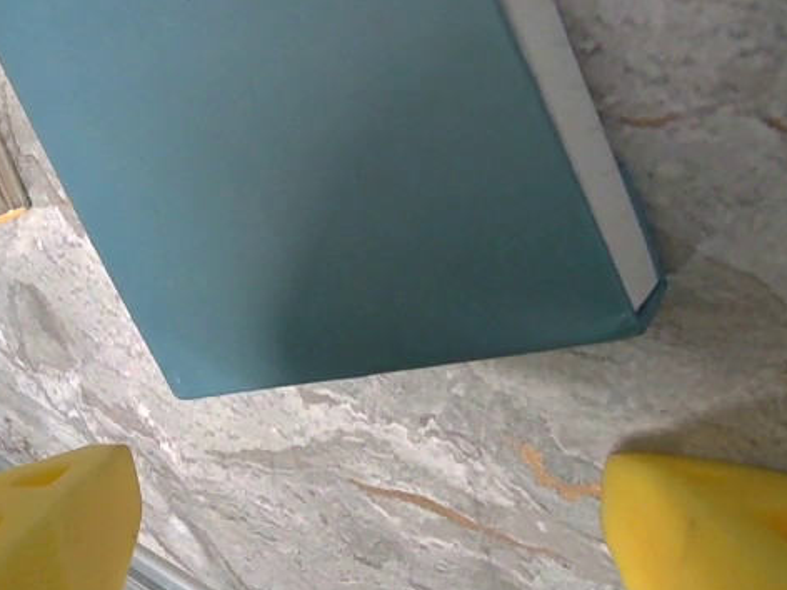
fingertips—the teal book at column 284, row 47 distance?

The teal book at column 284, row 47 is located 6.0cm from the end effector's fingertips.

